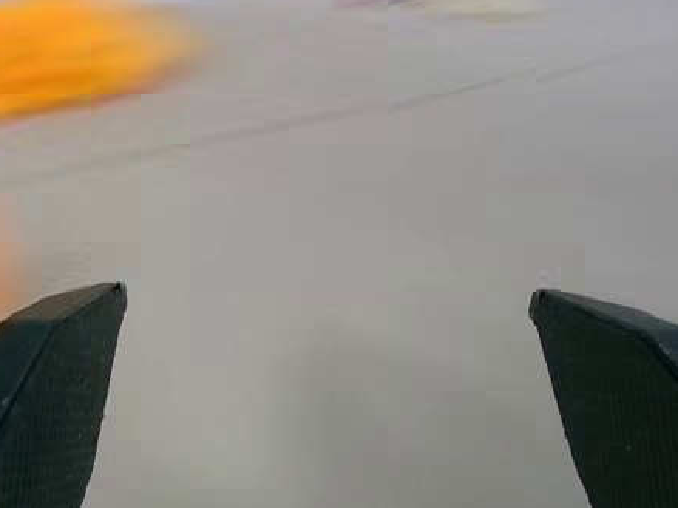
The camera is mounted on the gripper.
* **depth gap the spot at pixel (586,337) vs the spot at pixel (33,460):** 2.6 cm
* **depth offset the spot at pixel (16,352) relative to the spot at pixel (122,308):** -3.5 cm
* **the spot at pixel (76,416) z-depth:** 7.6 cm
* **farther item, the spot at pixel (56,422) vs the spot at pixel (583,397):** the spot at pixel (583,397)
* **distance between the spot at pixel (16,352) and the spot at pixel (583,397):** 7.6 cm
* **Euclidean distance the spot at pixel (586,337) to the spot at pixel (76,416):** 7.1 cm
